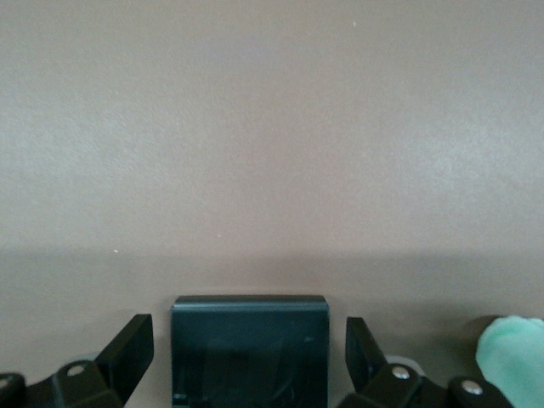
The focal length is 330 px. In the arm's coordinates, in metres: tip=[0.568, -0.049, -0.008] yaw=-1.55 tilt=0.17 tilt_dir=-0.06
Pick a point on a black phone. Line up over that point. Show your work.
Black phone: at (249, 348)
Where the gripper would land: (252, 325)
Offset right in the image ≈ 0.000 m
Offset up in the image ≈ -0.007 m
Image right, in the arm's axes = (cos(yaw), sin(yaw)) = (cos(-1.55), sin(-1.55)) = (0.021, -1.000)
Image up, in the arm's axes = (-sin(yaw), cos(yaw)) = (1.000, 0.021)
Move = offset right · image right + offset up · image up = 0.000 · (0.021, -1.000) + (-0.007) · (1.000, 0.021) = (-0.007, 0.000) m
Goal = tip + move = (0.568, -0.049) + (-0.007, 0.000) = (0.561, -0.049) m
Length of the move = √((-0.007)² + 0.000²) = 0.007 m
Lined up before the move (within 0.02 m)? 0.007 < 0.02, so yes
